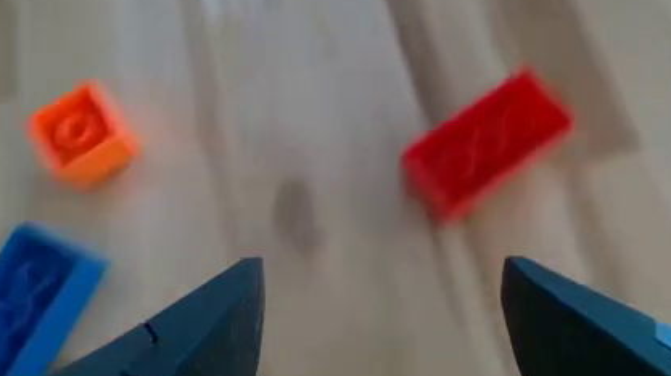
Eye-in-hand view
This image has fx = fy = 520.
Input: Would the red block located at column 486, row 140 have to shift right in the image to move horizontally toward the small orange block located at column 79, row 135?
Output: no
Input: To tow the small orange block located at column 79, row 135 closer to the centre of the photo, which side of it should the rope be tied to, left or right?
Output: right
Input: For a person facing the camera, which one is on their right, the blue block located at column 13, row 306 or the red block located at column 486, row 140?
Output: the blue block
